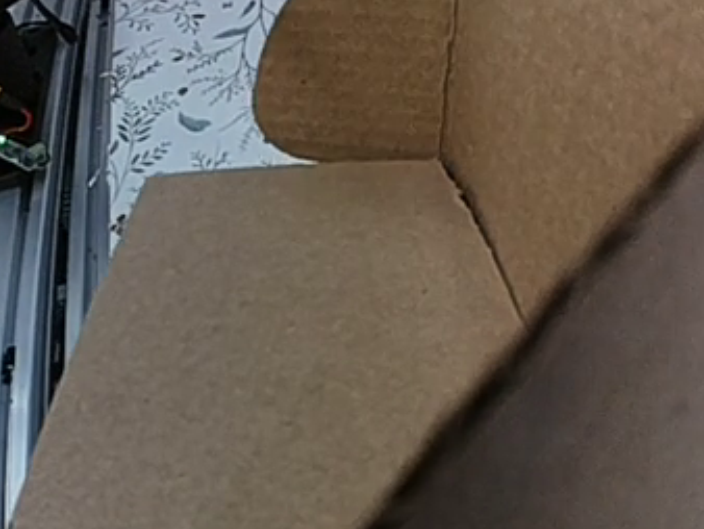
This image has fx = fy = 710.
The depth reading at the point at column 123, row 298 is 9 cm.
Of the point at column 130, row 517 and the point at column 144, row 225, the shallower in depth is the point at column 130, row 517.
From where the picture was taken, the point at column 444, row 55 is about 13 cm away.
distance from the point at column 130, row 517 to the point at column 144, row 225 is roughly 6 cm
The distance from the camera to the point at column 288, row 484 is 6 cm.
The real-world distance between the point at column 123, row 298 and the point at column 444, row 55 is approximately 7 cm.
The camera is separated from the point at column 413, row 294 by 9 cm.
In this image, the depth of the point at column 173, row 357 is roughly 8 cm.
